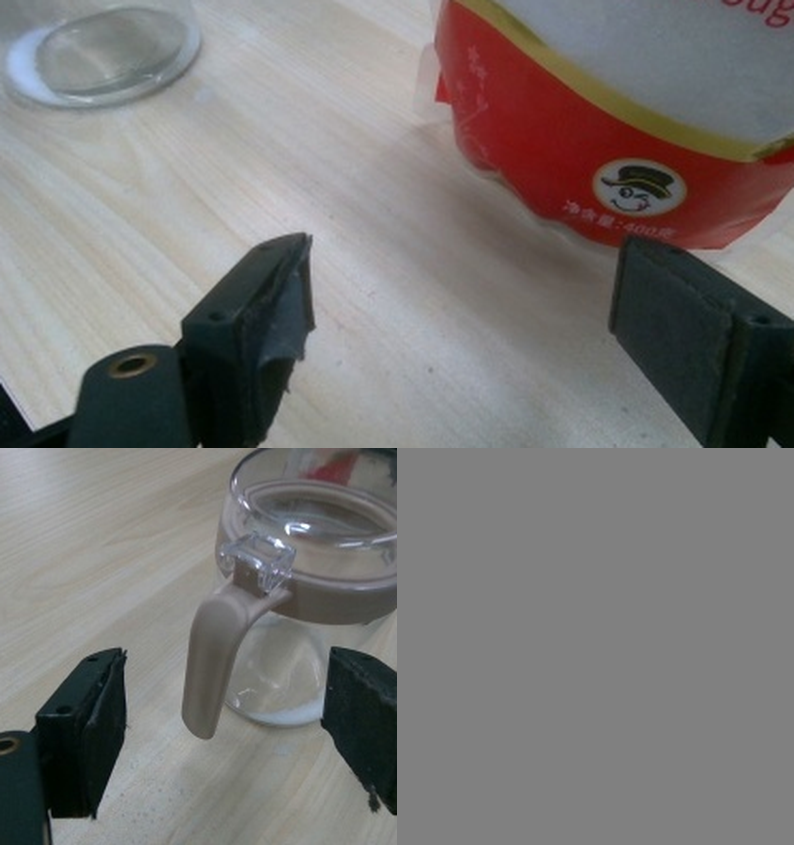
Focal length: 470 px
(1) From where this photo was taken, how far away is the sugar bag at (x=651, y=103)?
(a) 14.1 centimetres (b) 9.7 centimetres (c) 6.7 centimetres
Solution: (b)
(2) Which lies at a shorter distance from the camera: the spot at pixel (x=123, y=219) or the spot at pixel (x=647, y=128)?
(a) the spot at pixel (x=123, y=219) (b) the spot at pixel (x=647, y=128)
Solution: (b)
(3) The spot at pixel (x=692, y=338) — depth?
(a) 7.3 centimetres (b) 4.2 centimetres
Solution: (a)
